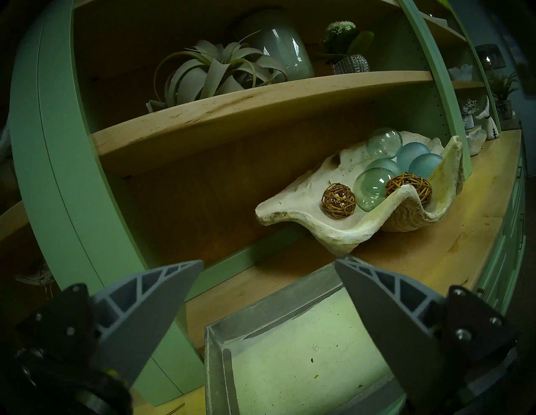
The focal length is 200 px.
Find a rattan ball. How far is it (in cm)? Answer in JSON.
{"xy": [337, 202], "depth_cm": 44.1}
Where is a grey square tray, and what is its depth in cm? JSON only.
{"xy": [263, 345], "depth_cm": 28.8}
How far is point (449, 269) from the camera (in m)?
0.279
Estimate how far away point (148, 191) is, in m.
0.475
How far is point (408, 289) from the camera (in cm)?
7.0
